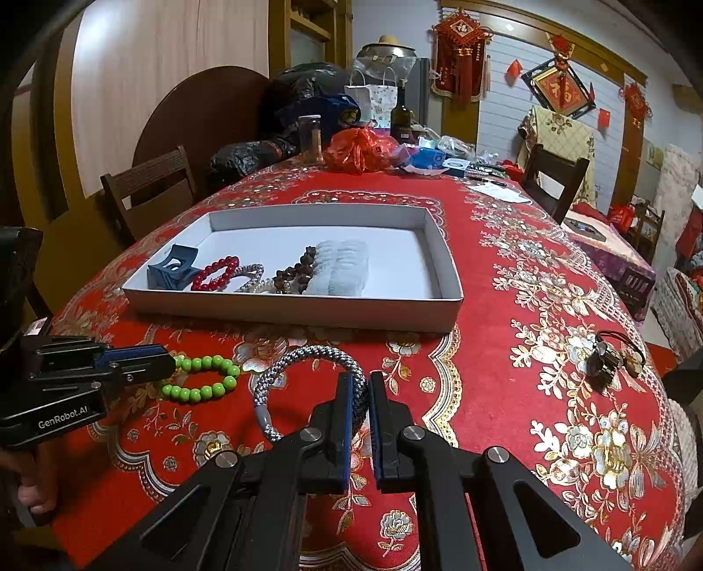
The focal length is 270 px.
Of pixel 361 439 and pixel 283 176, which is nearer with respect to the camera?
pixel 361 439

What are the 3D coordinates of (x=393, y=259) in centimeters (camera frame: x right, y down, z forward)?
(4.5, -6.0, 29.8)

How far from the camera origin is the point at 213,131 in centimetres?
95.1

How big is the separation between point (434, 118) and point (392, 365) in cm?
280.2

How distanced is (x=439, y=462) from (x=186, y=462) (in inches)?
5.89

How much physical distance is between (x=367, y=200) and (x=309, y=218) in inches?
5.94

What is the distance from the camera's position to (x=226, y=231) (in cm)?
38.1

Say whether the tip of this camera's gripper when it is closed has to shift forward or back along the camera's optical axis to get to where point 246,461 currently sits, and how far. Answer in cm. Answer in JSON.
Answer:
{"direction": "back", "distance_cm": 6.1}

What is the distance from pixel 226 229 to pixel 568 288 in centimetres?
49.9

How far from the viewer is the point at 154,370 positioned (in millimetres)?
143

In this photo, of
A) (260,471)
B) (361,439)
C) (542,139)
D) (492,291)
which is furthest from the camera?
(542,139)

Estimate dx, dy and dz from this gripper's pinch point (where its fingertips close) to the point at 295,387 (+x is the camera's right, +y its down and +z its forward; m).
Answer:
(-0.040, 0.013, 0.044)

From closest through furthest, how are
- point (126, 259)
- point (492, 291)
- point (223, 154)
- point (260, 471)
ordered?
point (260, 471) → point (492, 291) → point (126, 259) → point (223, 154)

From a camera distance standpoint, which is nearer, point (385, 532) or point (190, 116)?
point (385, 532)

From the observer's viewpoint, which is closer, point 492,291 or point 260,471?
point 260,471

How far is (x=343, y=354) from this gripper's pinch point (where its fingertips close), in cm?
1.8

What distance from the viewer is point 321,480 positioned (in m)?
0.065

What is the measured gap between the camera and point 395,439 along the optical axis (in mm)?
77

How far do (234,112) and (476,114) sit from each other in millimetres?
2190

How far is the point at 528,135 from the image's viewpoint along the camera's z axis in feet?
5.725

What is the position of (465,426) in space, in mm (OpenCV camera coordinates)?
(69, 70, 147)

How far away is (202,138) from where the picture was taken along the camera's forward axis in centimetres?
91.0

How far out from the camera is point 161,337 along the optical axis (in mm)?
209

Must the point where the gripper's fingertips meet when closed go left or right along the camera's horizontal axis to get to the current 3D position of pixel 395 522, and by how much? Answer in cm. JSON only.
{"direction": "right", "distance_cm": 2.0}

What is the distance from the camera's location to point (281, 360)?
13.6cm

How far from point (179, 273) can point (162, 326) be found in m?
0.061

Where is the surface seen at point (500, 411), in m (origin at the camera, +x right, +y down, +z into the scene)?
(0.097, 0.066, 0.152)
